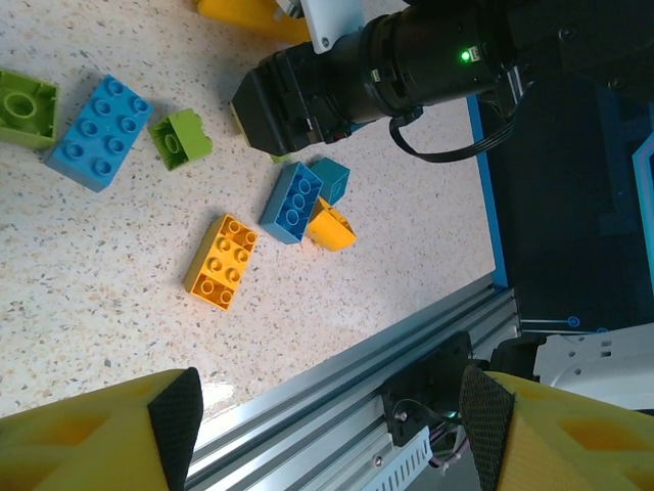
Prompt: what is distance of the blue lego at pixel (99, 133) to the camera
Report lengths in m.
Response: 0.231 metres

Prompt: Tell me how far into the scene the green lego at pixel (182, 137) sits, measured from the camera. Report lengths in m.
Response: 0.256 metres

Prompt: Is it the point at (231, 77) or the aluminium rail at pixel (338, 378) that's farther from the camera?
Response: the aluminium rail at pixel (338, 378)

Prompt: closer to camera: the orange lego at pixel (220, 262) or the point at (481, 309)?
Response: the orange lego at pixel (220, 262)

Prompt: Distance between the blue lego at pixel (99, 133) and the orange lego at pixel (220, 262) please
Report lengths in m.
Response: 0.107 metres

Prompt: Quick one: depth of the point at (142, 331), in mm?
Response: 255 millimetres

